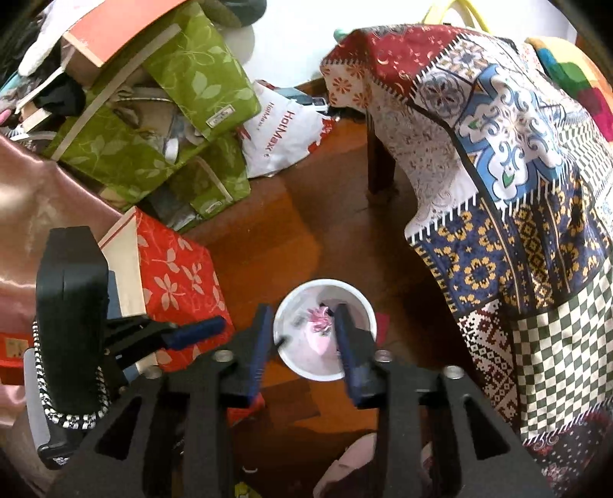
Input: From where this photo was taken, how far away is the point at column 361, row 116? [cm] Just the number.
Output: 75.6
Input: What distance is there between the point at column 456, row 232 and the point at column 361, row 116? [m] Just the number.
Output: 0.742
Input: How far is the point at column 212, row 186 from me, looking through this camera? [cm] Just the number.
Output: 65.3
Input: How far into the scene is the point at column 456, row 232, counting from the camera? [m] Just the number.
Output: 0.205
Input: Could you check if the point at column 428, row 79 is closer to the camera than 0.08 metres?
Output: No
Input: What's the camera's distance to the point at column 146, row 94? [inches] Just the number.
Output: 11.4
